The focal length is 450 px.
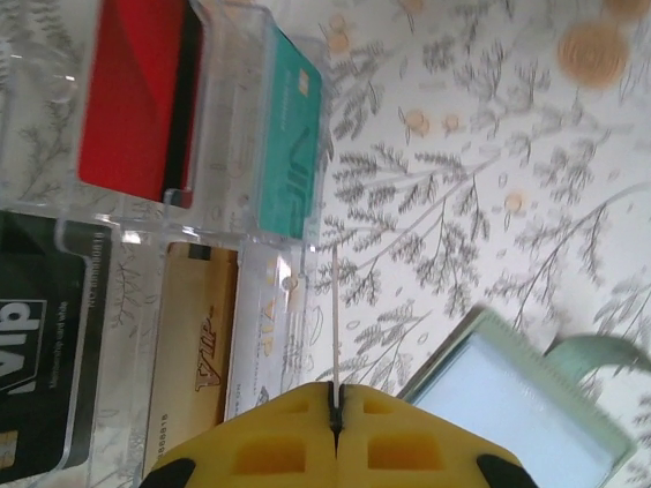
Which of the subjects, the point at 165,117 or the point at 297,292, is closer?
the point at 165,117

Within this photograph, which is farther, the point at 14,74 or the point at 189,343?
the point at 14,74

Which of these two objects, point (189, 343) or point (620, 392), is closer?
point (189, 343)

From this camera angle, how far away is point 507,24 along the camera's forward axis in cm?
24.8

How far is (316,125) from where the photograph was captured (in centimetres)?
23.1

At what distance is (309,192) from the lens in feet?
0.747

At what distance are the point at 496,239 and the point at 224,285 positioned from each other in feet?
0.474

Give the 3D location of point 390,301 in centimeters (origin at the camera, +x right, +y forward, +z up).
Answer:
(3.4, 23.5, -3.0)

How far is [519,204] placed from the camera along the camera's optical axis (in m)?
0.240

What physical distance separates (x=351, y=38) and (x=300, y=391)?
21.4cm

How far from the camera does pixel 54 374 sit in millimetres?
151

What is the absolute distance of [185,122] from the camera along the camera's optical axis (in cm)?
18.2

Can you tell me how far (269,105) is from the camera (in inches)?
7.47

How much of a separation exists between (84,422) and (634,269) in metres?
0.268

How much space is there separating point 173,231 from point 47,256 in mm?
42

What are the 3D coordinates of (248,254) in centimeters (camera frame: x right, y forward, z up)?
(-3.2, 18.6, -0.4)

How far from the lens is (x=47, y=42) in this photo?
0.243m

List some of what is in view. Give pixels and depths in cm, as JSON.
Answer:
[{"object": "teal card", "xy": [294, 139], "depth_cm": 21.1}, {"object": "pale green card holder", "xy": [518, 417], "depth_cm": 22.3}, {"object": "red card", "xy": [140, 80], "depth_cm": 16.1}, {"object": "black card", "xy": [23, 369], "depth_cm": 14.4}, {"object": "tan card", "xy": [192, 358], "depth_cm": 16.9}]
